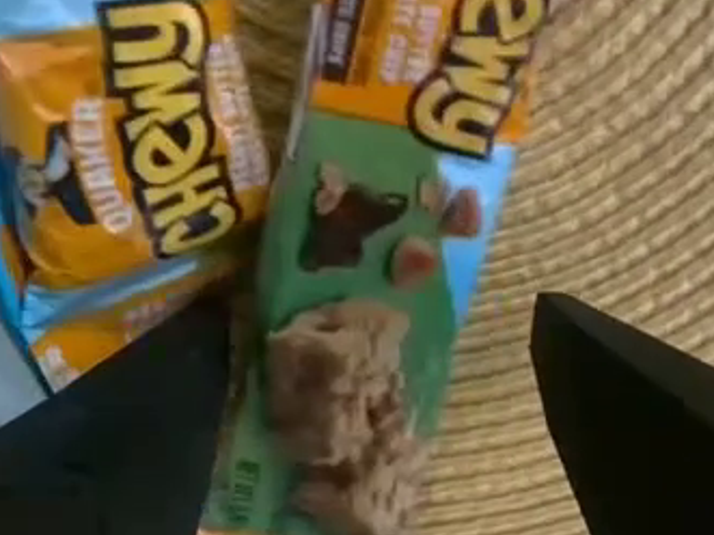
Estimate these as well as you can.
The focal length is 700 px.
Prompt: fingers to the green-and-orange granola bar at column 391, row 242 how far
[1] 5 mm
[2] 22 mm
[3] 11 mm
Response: [2] 22 mm

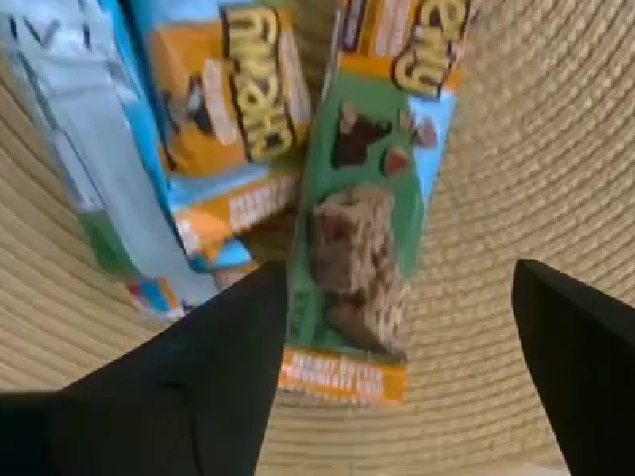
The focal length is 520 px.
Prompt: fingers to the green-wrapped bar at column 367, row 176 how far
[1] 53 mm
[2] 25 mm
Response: [2] 25 mm

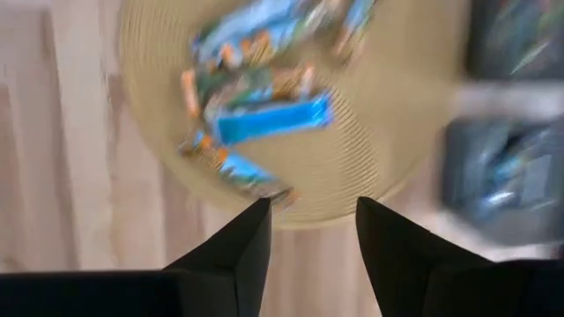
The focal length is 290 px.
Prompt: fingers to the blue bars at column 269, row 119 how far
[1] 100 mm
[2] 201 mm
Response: [2] 201 mm

